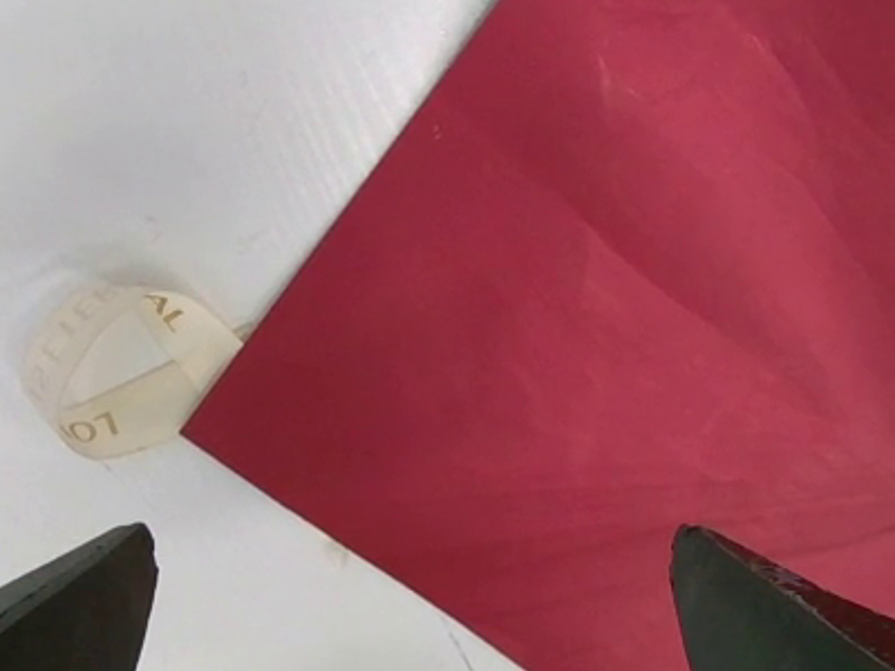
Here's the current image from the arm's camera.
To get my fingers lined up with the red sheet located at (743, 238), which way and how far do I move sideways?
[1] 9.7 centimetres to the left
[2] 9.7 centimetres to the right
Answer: [2] 9.7 centimetres to the right
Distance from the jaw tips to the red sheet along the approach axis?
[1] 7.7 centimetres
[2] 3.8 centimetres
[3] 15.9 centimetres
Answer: [3] 15.9 centimetres
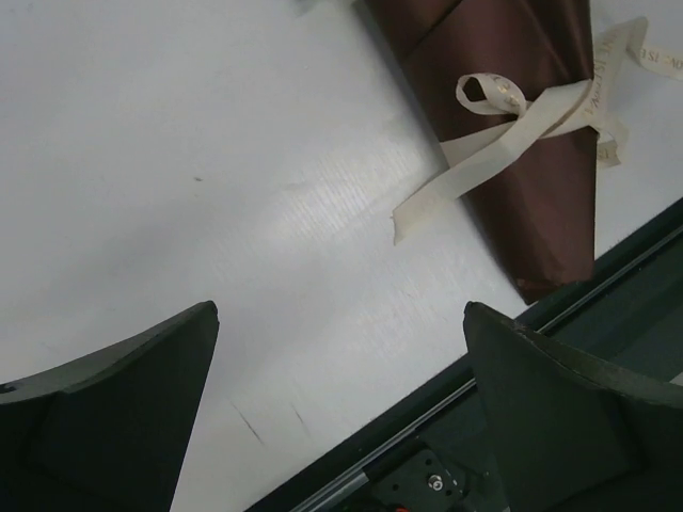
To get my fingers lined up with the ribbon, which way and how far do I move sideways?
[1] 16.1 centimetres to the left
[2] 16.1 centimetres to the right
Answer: [2] 16.1 centimetres to the right
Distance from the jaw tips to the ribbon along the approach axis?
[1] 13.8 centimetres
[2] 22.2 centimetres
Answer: [2] 22.2 centimetres
